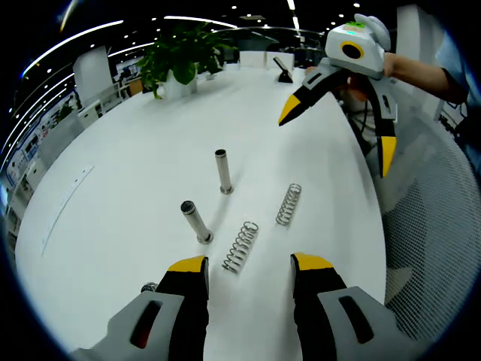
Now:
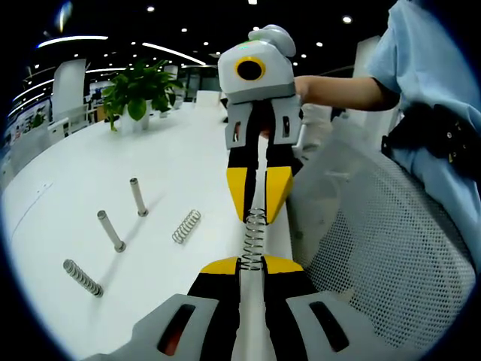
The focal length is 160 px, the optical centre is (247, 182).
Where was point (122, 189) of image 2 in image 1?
[189, 160]
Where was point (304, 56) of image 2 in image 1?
[341, 15]
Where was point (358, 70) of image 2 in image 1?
[402, 35]
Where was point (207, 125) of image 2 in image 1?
[263, 83]
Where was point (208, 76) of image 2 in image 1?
[242, 38]
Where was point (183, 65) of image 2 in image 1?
[213, 31]
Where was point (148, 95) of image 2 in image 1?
[195, 57]
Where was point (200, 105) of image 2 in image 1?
[245, 65]
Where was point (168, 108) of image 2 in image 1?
[219, 69]
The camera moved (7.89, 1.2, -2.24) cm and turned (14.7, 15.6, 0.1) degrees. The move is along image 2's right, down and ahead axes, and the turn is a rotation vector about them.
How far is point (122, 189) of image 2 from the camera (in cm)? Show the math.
Match in image 1: (189, 160)
Lens distortion: too large to triangulate
Depth ≈ 23.4 cm
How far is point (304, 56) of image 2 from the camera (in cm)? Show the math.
Match in image 1: (341, 15)
Lens distortion: too large to triangulate
Depth ≈ 364.7 cm
